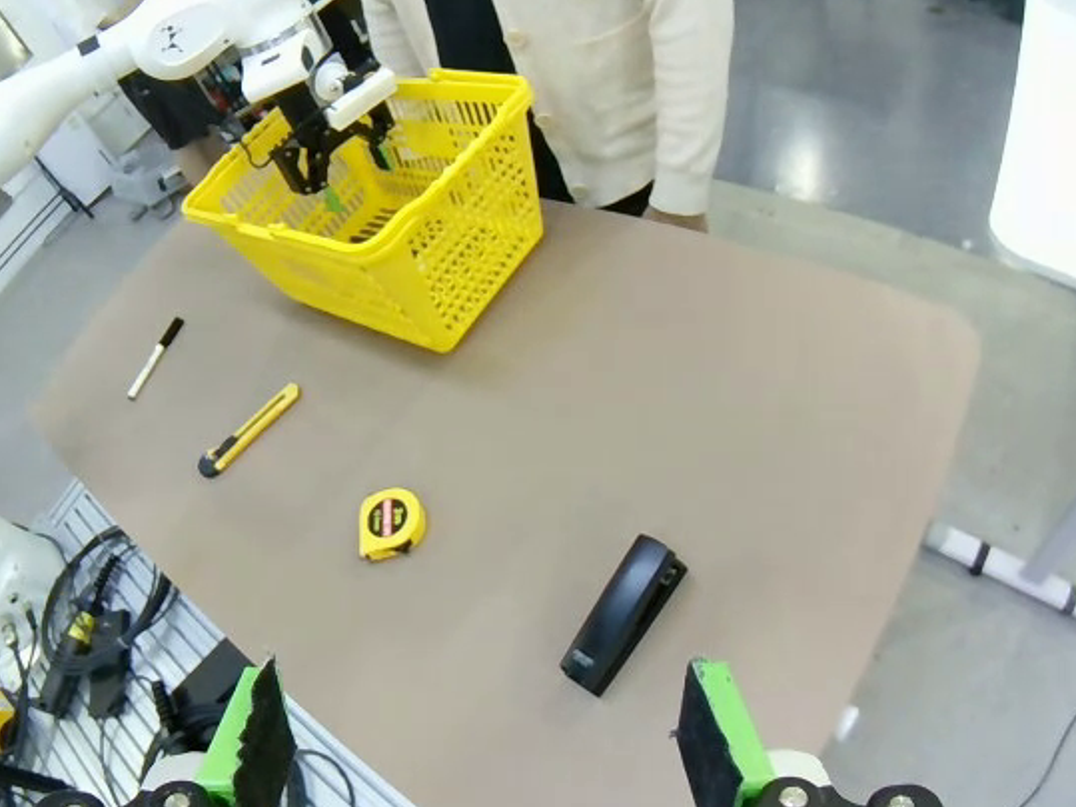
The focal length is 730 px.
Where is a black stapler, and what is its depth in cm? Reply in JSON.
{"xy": [649, 570], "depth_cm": 48.9}
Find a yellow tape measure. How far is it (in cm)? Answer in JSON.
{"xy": [392, 520], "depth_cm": 63.1}
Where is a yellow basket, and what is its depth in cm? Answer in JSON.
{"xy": [402, 250], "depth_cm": 58.8}
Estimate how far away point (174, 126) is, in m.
2.20
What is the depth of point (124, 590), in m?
0.93
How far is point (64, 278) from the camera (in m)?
3.38
